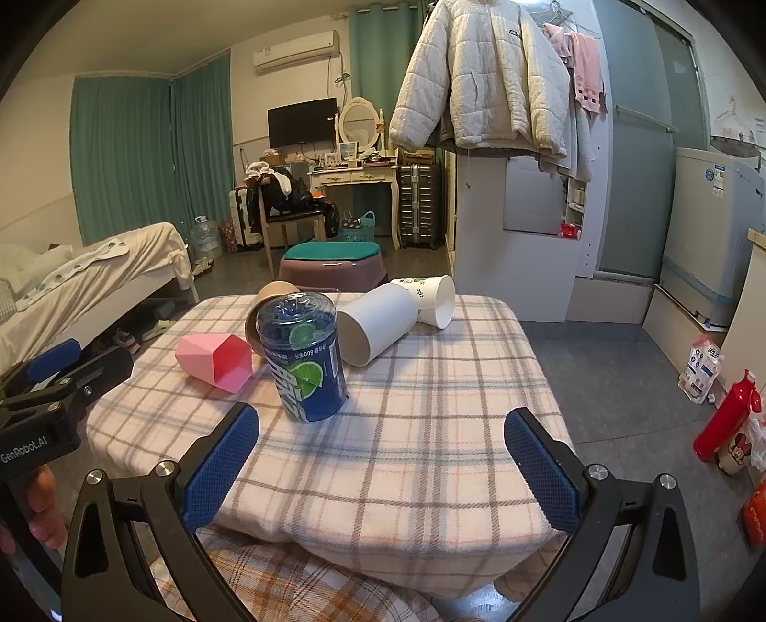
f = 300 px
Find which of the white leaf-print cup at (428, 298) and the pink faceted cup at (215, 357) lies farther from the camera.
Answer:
the white leaf-print cup
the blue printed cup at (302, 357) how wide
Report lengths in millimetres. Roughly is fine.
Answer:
approximately 64 millimeters
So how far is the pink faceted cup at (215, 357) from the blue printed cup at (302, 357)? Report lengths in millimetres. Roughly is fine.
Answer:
approximately 121 millimeters
